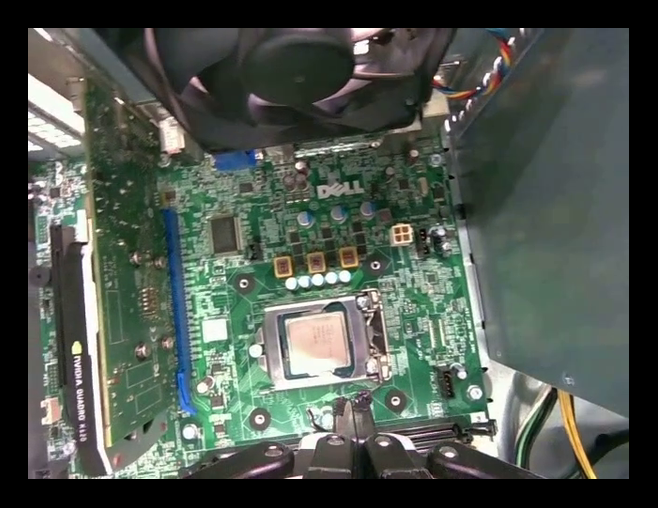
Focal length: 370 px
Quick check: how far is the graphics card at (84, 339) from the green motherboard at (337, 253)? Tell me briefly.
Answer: Somewhere around 126 millimetres.
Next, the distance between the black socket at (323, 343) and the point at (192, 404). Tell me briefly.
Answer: About 81 millimetres, straight-line.
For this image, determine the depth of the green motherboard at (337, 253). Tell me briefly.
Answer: 211 millimetres, roughly.
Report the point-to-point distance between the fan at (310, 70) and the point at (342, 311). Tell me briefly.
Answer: 125 millimetres
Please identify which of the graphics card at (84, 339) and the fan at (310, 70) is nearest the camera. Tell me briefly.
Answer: The fan is in front.
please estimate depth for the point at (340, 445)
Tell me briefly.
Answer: Depth: 104 millimetres.
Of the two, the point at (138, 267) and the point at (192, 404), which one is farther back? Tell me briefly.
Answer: The point at (192, 404) is farther.
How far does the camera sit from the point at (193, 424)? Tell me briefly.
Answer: Estimated at 204 millimetres.
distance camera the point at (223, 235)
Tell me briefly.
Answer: It's 213 millimetres away.
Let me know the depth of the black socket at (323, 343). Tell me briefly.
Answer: The depth is 201 millimetres.
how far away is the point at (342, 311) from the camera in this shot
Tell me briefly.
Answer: It's about 205 millimetres away.
